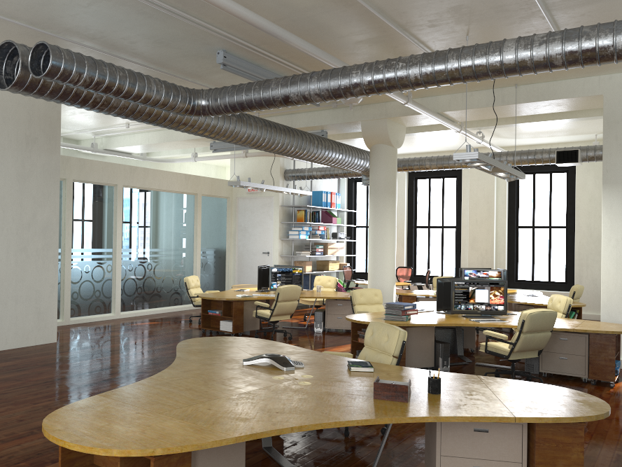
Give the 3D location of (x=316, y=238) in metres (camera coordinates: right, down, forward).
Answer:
(0.13, 0.14, 17.61)

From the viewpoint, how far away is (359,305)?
10.9 m

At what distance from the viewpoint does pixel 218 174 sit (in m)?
21.7

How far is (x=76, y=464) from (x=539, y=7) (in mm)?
6664

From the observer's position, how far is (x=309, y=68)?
953 cm

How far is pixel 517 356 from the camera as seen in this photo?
850 cm

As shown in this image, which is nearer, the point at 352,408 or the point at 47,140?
the point at 352,408

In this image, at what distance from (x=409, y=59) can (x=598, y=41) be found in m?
1.60

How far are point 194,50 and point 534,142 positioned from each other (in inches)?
440

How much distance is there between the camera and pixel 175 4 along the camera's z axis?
6777 mm

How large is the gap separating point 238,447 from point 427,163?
1143cm

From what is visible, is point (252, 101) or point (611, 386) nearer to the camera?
point (252, 101)

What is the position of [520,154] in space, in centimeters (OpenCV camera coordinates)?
(420, -162, 1364)

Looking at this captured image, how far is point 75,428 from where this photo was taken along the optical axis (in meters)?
3.33

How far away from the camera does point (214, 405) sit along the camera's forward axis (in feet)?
13.1

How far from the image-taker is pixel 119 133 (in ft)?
47.9

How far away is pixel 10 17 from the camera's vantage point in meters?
6.92

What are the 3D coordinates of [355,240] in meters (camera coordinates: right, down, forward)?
(1.29, 0.21, 19.42)

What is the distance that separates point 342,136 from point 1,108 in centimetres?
833

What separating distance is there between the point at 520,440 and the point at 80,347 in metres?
7.40

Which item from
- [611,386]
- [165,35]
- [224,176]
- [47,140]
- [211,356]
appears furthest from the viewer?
[224,176]

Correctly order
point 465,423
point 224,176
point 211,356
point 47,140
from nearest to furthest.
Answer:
point 465,423, point 211,356, point 47,140, point 224,176

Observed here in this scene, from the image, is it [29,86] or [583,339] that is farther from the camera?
[583,339]
